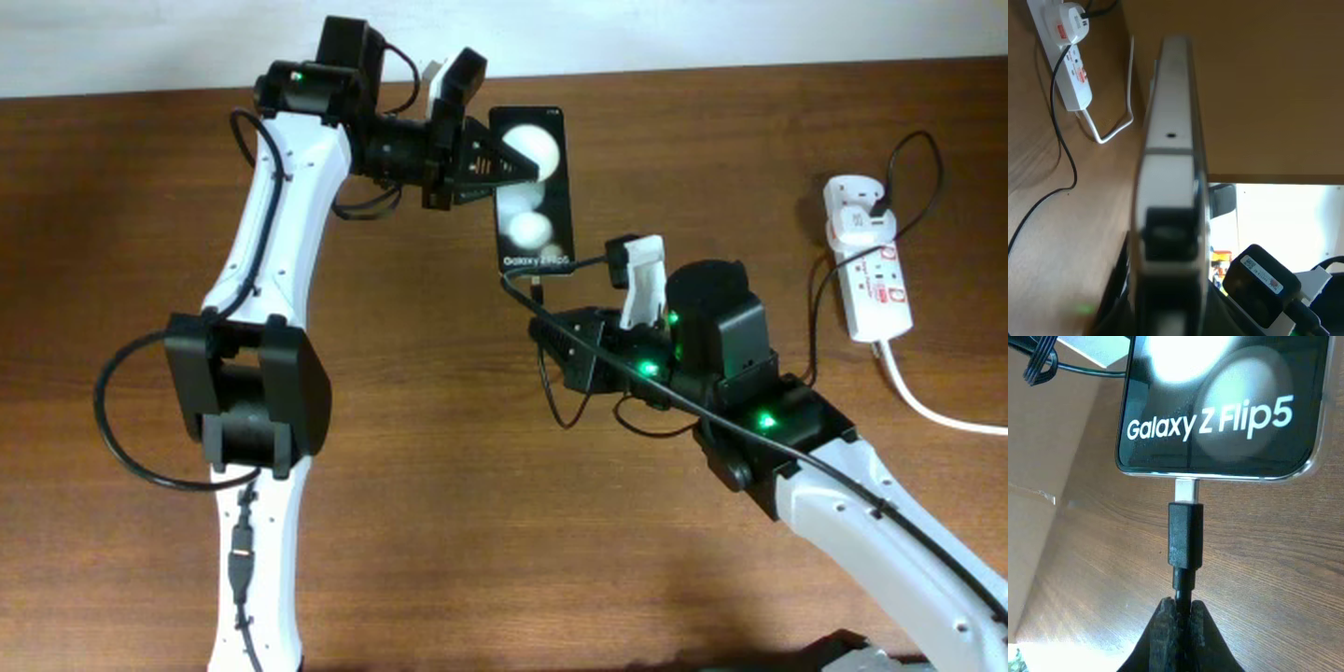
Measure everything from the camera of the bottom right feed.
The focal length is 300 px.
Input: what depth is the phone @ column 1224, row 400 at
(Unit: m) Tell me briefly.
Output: The phone @ column 1224, row 400 is at a depth of 0.078m.
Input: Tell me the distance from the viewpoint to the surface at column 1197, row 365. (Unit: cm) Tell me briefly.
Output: The estimated depth of the surface at column 1197, row 365 from the camera is 8.5cm.
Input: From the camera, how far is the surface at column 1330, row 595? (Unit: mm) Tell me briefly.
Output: The camera sees the surface at column 1330, row 595 at a depth of 253mm.
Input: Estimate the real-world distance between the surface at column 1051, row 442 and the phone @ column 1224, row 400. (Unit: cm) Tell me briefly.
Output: Going straight from the surface at column 1051, row 442 to the phone @ column 1224, row 400 covers 86.3cm.
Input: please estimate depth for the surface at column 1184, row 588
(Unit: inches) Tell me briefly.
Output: Looking through the camera, the surface at column 1184, row 588 is about 3.4in away.
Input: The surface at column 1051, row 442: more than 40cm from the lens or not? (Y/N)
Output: Y
